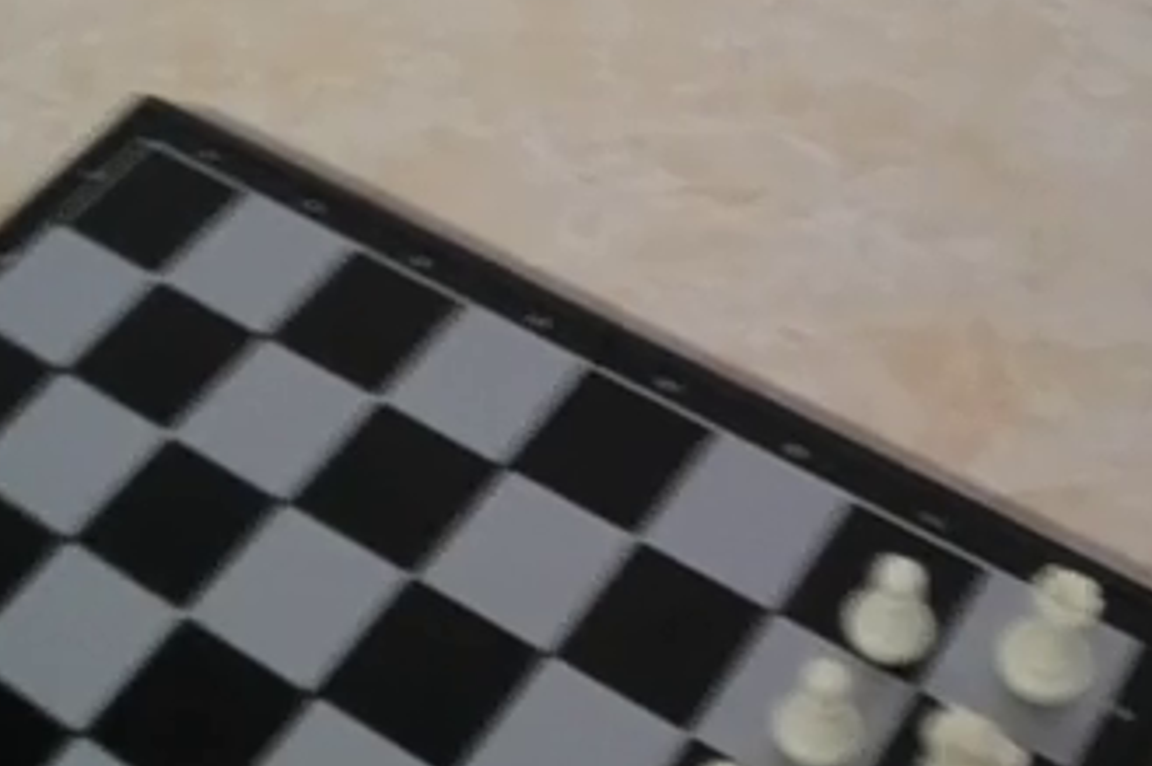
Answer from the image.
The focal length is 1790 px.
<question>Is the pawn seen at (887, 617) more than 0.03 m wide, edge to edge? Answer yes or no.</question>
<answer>no</answer>
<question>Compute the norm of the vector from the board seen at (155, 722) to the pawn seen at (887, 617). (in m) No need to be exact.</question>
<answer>0.14 m</answer>
